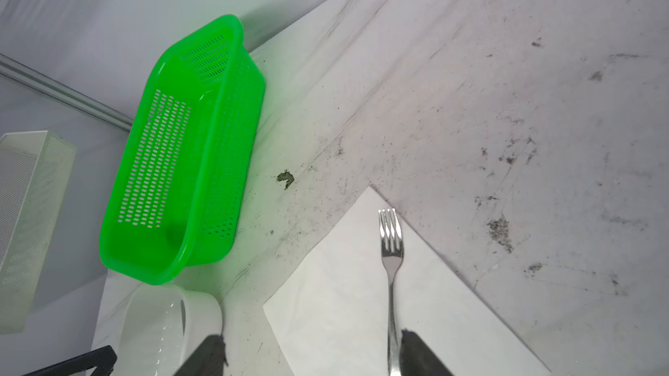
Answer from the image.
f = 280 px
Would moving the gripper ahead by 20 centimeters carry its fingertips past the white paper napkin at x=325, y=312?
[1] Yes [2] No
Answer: 1
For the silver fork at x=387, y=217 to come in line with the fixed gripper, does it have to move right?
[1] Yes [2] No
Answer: 2
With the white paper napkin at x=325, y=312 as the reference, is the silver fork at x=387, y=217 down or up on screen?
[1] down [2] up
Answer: 2
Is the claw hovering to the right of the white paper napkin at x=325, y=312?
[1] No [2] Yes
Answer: 1
